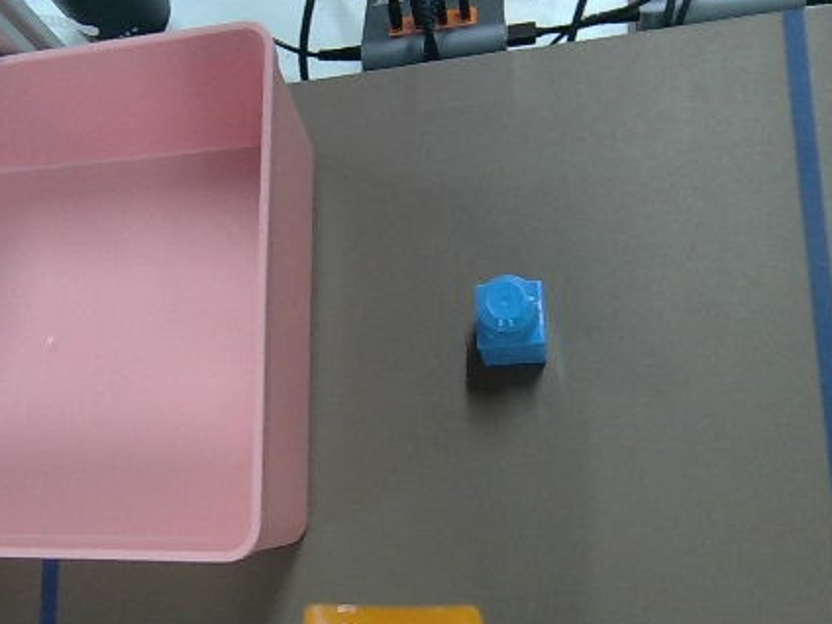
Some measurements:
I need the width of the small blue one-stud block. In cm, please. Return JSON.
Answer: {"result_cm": 3.3}
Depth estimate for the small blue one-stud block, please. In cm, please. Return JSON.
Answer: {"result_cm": 40.8}
